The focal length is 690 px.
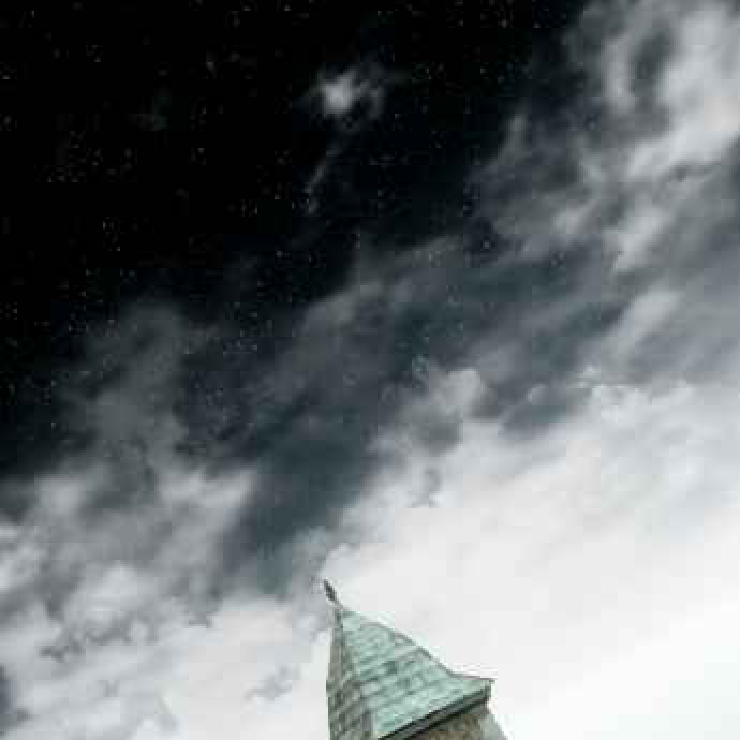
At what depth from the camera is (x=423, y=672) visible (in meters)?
26.5

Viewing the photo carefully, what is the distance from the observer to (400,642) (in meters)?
27.5

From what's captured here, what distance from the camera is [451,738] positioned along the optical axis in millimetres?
24565

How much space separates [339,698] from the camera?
26535mm
